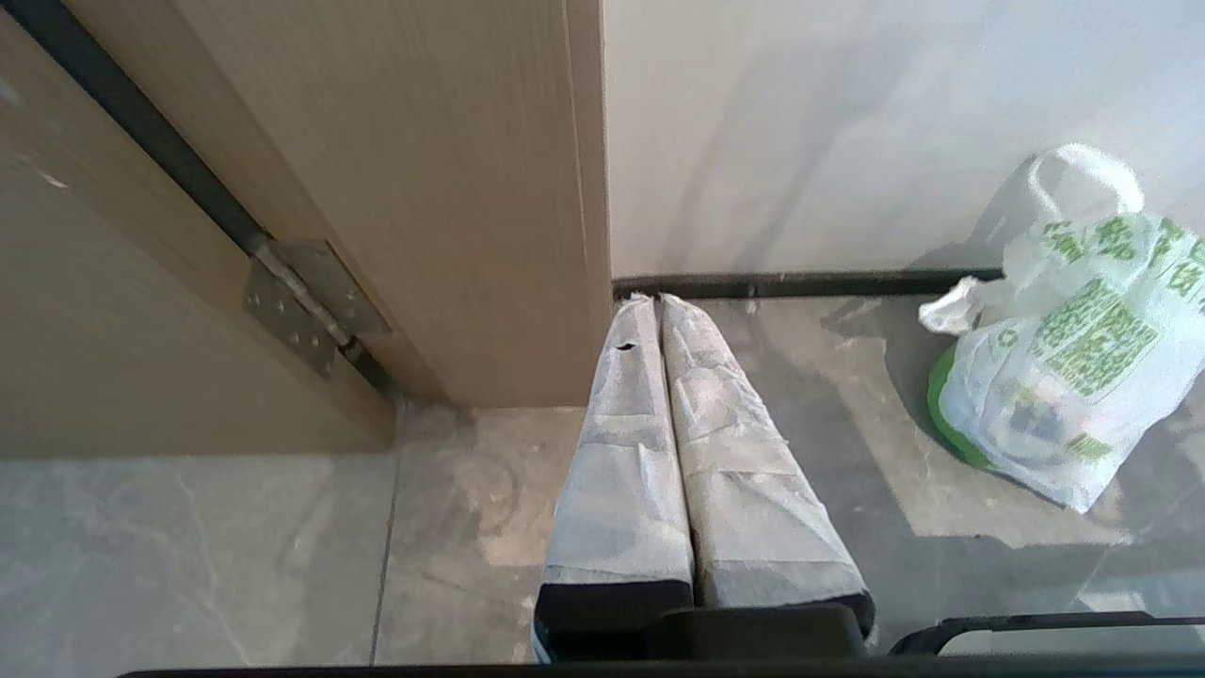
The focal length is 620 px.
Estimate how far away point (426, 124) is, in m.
0.337
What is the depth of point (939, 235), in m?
0.715
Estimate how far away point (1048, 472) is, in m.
0.639
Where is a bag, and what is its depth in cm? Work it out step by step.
Position in the image: (1073, 363)
Edge pixels: (968, 461), (1157, 214)
Size in the image = √((1157 - 968)² + (461 - 214)²) = 311 px
Real size ≈ 30.1 cm
Depth = focal length × real size / size in the image = 620 × 30.1 / 311 = 60.0 cm
